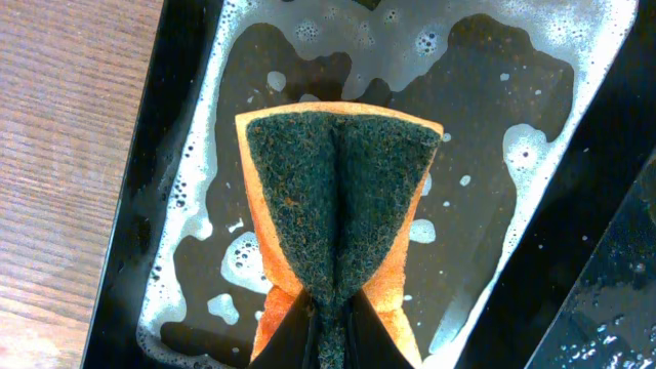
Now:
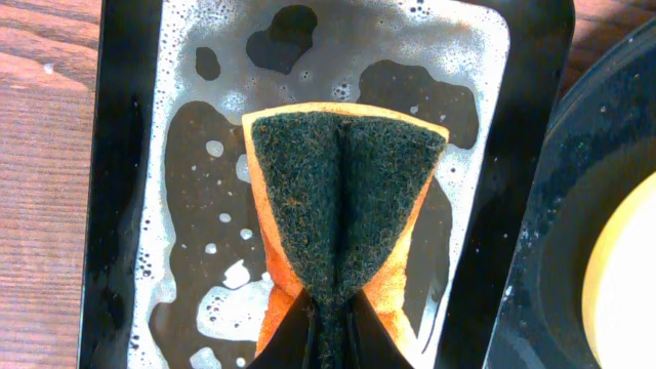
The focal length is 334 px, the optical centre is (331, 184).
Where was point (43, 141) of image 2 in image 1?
[91, 39]
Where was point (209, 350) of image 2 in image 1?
[229, 297]
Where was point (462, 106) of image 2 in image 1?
[558, 84]
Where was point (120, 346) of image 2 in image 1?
[141, 274]
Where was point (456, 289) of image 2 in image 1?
[503, 283]
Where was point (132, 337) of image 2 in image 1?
[154, 268]
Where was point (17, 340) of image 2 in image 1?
[36, 248]
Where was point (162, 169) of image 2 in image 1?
[216, 94]
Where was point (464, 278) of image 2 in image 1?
[515, 273]
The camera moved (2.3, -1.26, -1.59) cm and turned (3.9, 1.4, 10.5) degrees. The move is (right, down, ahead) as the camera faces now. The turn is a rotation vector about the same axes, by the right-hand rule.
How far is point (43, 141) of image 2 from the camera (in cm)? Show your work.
Match in image 1: (91, 39)
Lens distortion: small
With the camera's turn undone = (91, 39) rotated by (-3.9, -1.4, -10.5) degrees = (64, 109)
Shift in y = 109 - 141 = -32 px
Pixels from centre = 109 - 184 = -75 px
Depth = (focal length × move down - pixels from centre × move ahead) / shift = (334 × (-1.26) - (-75) × (-1.59)) / (-32) = (-420.84 - 119.25) / (-32) = -540.09 / (-32) = 16.9 cm
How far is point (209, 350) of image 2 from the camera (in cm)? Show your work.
Match in image 1: (229, 297)
Lens distortion: small
With the camera's turn undone = (229, 297) rotated by (-3.9, -1.4, -10.5) degrees = (242, 342)
Shift in x = 242 - 209 = 33 px
Pixels from centre = 242 - 331 = -89 px
Depth = (focal length × move right - pixels from centre × move ahead) / shift = (334 × 2.3 - (-89) × (-1.59)) / 33 = (768.2 - 141.51) / 33 = 626.69 / 33 = 19.0 cm
